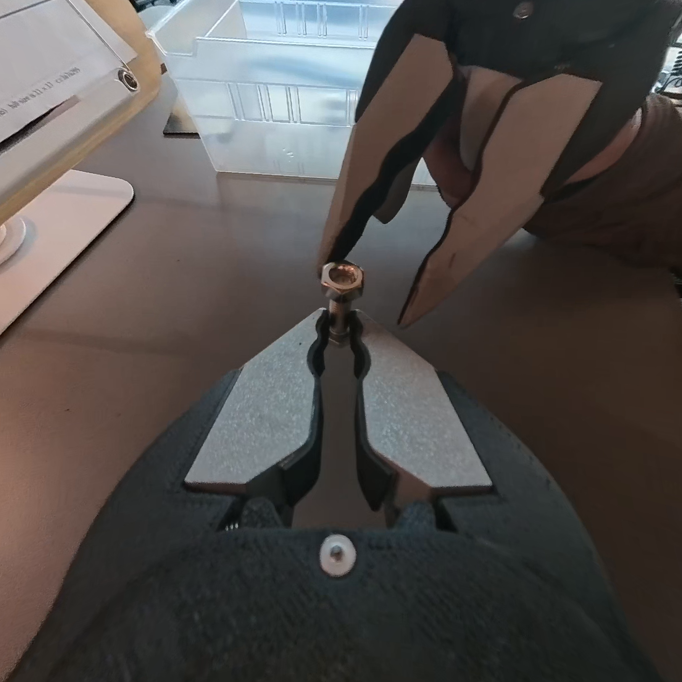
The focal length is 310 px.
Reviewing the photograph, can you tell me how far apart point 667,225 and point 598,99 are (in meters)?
0.172

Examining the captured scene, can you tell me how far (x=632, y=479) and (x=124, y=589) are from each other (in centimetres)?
22.9

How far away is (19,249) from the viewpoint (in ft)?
0.790

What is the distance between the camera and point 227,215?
0.273 m

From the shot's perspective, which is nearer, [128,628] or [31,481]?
[128,628]

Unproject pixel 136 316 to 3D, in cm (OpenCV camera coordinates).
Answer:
(-14.4, -1.7, 21.6)

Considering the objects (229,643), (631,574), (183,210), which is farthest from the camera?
(183,210)

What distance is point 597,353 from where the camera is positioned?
0.207 meters

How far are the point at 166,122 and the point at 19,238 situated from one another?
205mm

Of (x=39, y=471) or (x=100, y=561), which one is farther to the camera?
(x=39, y=471)

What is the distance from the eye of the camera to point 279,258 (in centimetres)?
24.7

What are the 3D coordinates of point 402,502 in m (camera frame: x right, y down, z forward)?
(0.014, 0.036, 0.069)

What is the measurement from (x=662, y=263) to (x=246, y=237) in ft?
1.071

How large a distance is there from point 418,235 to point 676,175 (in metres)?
0.157

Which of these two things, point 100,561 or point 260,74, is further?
point 260,74

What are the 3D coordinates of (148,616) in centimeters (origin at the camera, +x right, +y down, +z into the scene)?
(-2.7, 3.9, 4.3)

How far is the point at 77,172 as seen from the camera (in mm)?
294

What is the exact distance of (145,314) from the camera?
0.217m

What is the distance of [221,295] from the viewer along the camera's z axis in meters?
0.227

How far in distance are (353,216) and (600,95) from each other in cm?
8.9

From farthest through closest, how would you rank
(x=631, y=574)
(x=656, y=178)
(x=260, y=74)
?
1. (x=260, y=74)
2. (x=656, y=178)
3. (x=631, y=574)

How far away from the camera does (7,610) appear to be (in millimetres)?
135

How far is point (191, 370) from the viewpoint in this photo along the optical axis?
0.196 meters
